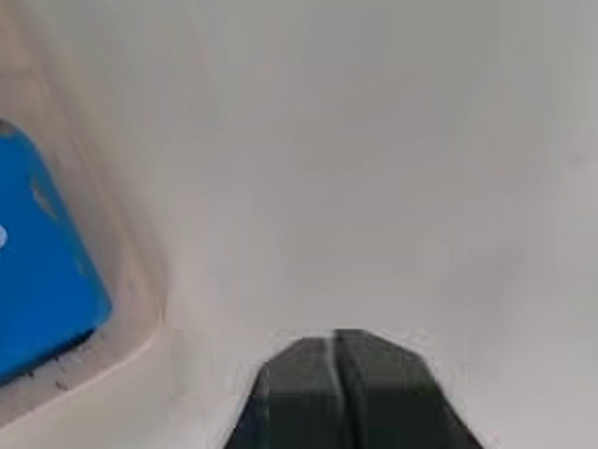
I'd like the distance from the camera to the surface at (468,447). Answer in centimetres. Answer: roughly 7.5 cm
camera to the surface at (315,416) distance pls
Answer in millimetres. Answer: roughly 73 mm
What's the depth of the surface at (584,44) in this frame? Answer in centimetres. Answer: roughly 14.3 cm
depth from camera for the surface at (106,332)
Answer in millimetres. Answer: roughly 122 mm
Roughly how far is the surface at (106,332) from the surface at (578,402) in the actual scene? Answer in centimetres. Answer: roughly 7.6 cm
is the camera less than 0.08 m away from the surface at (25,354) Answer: no
